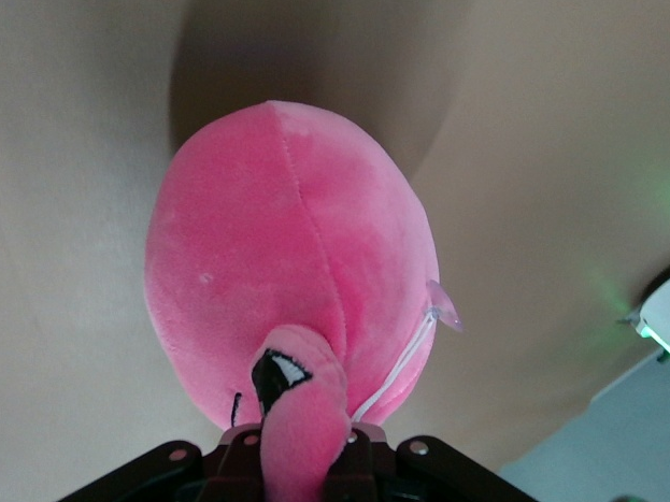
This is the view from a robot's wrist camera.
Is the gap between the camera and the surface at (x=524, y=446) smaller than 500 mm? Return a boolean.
False
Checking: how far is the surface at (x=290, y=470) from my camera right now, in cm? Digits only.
9.8
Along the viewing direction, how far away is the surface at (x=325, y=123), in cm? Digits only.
16.2
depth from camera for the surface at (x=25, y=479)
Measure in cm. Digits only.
44.9
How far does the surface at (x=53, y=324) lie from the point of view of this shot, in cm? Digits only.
30.3
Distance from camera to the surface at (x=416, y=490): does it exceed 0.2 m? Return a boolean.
False
